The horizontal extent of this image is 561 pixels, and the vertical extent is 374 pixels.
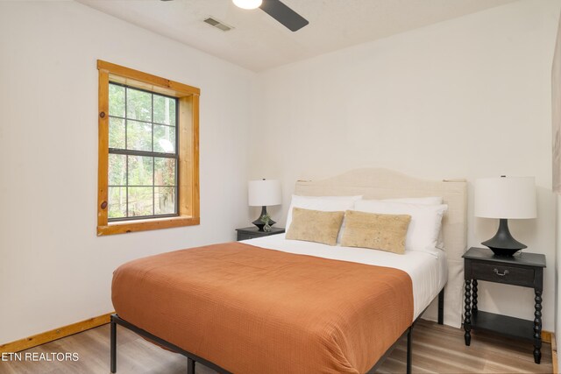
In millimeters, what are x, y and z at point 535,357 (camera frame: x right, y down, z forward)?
(1746, 1172, 2377)

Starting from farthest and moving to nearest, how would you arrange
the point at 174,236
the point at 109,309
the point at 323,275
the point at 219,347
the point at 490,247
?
the point at 174,236
the point at 109,309
the point at 490,247
the point at 323,275
the point at 219,347

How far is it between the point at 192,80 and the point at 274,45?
101cm

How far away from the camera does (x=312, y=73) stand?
4.13 meters

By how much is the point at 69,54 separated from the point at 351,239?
2.83m

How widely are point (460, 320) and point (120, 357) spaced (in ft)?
8.97

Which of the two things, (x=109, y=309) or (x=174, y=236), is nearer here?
(x=109, y=309)

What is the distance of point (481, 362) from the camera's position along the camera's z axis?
2381mm

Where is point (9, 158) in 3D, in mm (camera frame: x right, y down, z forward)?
(-2017, -215, 2578)

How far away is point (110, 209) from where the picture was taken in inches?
133

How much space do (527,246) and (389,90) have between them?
1.86m

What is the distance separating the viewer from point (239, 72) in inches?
178

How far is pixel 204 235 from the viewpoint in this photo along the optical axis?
4086mm

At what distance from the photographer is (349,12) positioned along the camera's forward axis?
3037 mm

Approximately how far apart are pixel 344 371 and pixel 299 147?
3142 mm

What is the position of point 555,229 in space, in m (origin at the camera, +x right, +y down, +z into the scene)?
(2.12, 0.32, 2.68)

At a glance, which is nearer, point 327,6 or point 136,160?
point 327,6

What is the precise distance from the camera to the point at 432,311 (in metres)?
3.13

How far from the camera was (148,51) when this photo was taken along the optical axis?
348 cm

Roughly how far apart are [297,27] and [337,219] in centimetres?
164

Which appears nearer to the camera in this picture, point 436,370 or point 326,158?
point 436,370

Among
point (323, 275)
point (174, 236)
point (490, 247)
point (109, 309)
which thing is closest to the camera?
point (323, 275)

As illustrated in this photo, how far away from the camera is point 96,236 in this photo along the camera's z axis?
309 centimetres
